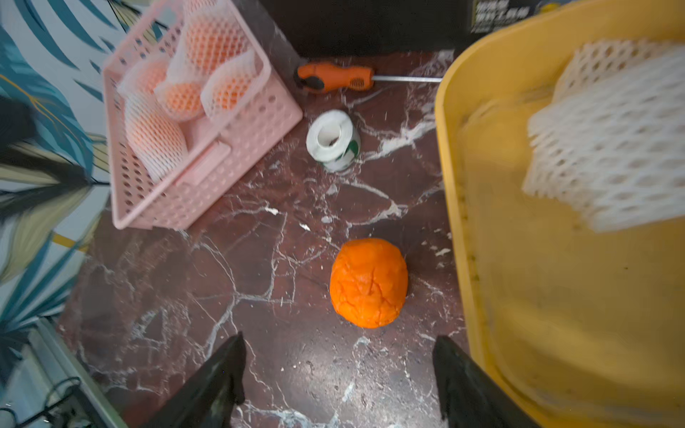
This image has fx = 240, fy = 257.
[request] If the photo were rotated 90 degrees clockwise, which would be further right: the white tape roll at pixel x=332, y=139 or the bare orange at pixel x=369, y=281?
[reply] the white tape roll
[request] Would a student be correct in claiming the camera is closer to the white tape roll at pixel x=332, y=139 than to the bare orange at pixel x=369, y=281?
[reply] no
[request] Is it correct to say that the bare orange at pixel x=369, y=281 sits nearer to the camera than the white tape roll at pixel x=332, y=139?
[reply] yes
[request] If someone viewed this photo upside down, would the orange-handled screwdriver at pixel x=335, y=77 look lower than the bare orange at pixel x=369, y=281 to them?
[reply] yes
